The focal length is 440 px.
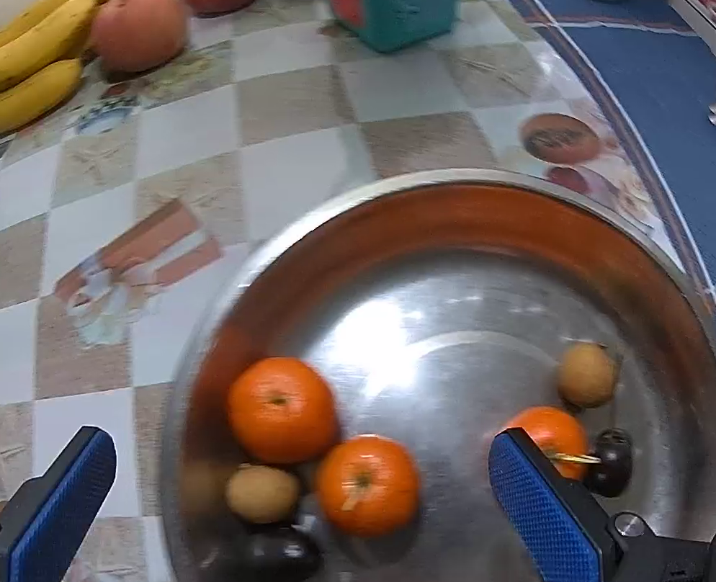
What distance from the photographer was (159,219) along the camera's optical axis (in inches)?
8.52

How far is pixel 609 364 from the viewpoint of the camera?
15.1cm

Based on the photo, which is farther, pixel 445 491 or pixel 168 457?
pixel 445 491

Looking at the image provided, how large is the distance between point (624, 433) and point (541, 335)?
5.7cm

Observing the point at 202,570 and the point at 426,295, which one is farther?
the point at 426,295

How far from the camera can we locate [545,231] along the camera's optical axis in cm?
18.0

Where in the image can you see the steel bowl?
[691,313]

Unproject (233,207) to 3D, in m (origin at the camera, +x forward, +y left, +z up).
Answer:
(0.215, 0.062, 0.043)

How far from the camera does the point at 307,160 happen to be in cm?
22.3

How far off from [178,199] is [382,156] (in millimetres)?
111

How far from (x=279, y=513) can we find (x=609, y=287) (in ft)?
0.55

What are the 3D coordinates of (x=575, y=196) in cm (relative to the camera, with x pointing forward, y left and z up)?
(17.0, -9.4, 4.0)

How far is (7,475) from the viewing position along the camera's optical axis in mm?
164

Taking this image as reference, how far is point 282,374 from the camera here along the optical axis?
0.15m

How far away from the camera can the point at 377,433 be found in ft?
0.56

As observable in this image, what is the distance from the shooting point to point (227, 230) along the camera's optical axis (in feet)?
0.69

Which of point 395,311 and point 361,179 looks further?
point 361,179

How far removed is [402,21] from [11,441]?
1.098 ft
